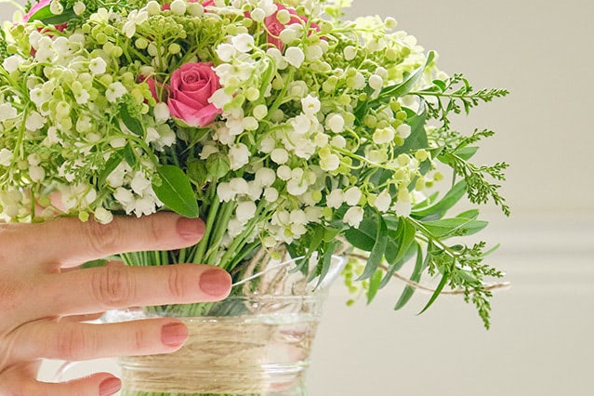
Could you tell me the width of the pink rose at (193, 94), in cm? 2.9
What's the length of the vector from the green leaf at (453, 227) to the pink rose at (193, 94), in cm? 16.0
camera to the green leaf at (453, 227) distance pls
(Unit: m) 0.702
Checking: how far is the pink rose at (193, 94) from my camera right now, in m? 0.634
